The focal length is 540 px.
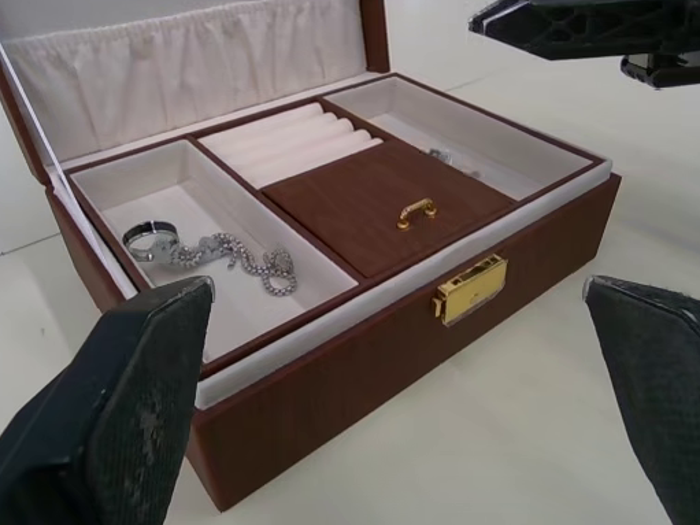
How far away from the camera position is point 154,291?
9.0cm

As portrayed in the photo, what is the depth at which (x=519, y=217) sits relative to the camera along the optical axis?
22.5 centimetres

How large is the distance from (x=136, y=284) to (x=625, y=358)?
0.16 m

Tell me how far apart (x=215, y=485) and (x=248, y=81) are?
0.802ft

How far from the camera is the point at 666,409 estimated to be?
78 mm

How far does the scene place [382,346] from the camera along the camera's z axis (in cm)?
20.0

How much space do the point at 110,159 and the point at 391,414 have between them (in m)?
0.19

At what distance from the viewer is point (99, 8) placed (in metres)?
0.27

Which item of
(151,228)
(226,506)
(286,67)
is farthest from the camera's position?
(286,67)

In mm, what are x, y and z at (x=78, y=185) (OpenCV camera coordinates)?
(-127, -36, 252)

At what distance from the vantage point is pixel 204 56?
314 mm

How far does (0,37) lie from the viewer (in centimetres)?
25.2

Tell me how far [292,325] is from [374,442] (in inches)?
2.43

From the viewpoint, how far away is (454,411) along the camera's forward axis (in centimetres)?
21.4

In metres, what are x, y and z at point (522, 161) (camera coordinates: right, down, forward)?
(0.097, -0.057, 0.300)

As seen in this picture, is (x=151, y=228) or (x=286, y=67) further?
(x=286, y=67)

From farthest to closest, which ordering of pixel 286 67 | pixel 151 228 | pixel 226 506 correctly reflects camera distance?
pixel 286 67, pixel 151 228, pixel 226 506

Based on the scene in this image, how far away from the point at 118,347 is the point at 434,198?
183 millimetres

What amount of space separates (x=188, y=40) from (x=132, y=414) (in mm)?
287

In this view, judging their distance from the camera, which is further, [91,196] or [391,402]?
[91,196]

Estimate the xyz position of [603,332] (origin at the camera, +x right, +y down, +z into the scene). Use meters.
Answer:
(0.044, 0.012, 0.094)

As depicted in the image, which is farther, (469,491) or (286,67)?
(286,67)

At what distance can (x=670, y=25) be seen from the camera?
0.21 metres
